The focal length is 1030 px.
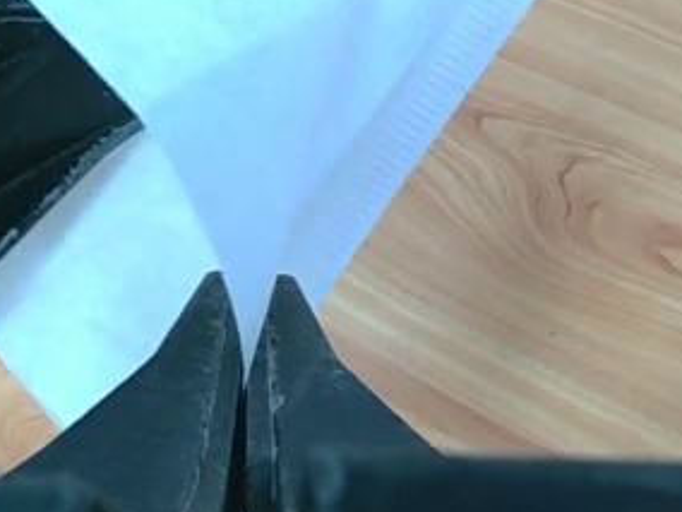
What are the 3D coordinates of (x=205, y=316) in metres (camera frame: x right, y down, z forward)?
(-0.016, 0.007, 0.121)

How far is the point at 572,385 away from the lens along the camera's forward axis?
391mm

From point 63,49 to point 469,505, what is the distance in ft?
0.39

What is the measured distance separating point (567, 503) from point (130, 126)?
12.9 cm

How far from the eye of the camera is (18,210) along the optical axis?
0.500 ft

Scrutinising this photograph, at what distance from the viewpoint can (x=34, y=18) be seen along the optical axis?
133 millimetres

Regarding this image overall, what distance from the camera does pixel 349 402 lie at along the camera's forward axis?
95mm

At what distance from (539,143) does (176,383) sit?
33.0cm

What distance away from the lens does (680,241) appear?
0.39 meters

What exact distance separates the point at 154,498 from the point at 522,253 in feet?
1.12

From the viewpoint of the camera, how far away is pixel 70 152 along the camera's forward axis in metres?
0.15

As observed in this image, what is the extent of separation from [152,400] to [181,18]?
5.7 centimetres

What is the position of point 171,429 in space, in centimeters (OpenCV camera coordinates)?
(-1.4, 1.5, 8.8)

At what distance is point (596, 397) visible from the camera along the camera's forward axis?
38.8cm

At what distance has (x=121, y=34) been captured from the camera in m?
0.13

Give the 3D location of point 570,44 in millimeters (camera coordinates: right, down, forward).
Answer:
(90, -85, 414)

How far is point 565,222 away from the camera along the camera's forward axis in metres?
0.40
